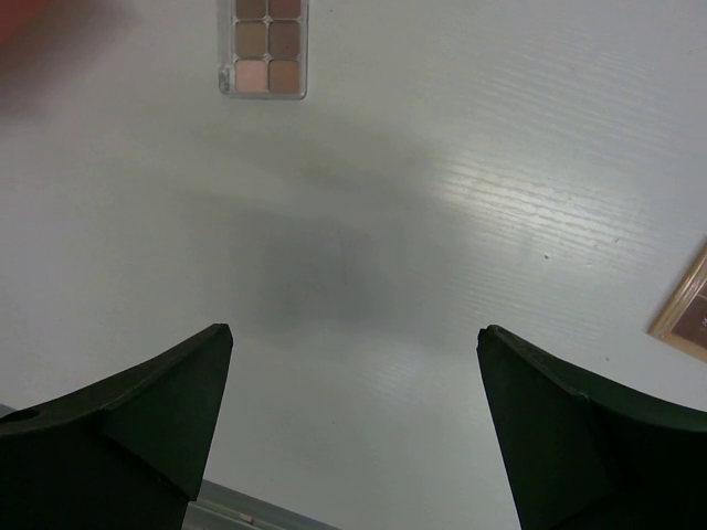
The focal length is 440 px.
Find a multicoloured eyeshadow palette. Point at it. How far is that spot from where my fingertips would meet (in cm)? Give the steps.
Where the fingertips would meet: pixel (353, 333), depth ≈ 14.9 cm
Multicoloured eyeshadow palette: pixel (261, 32), depth ≈ 25.8 cm
Ahead = object depth − fingertip depth = 25.8 − 14.9 = 10.9 cm
Right of the fingertips ≈ -5.7 cm
Down from the fingertips ≈ -16.4 cm
Straight-line distance = √(ahead² + right² + down²) = √(10.9² + (-5.7)² + (-16.4)²) = 20.5 cm
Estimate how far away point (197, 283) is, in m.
0.298
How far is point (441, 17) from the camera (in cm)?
24.7
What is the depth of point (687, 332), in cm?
25.9
